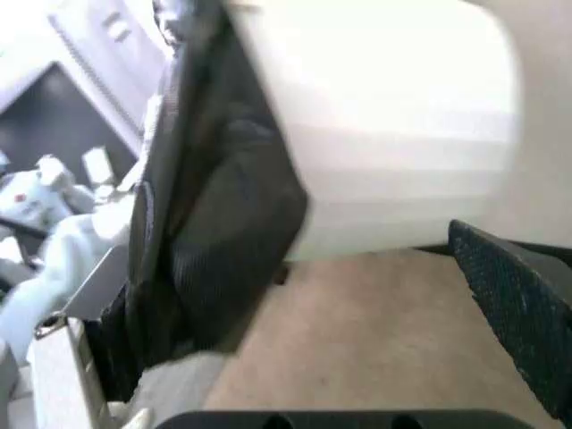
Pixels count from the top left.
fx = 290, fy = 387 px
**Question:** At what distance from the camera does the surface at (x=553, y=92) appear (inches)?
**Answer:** about 12.8 inches

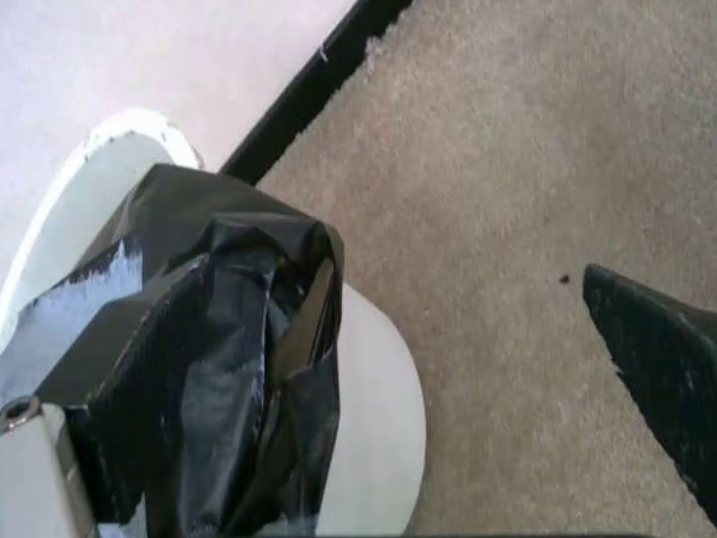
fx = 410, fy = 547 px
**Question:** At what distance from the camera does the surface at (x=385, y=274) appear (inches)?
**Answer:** about 17.1 inches

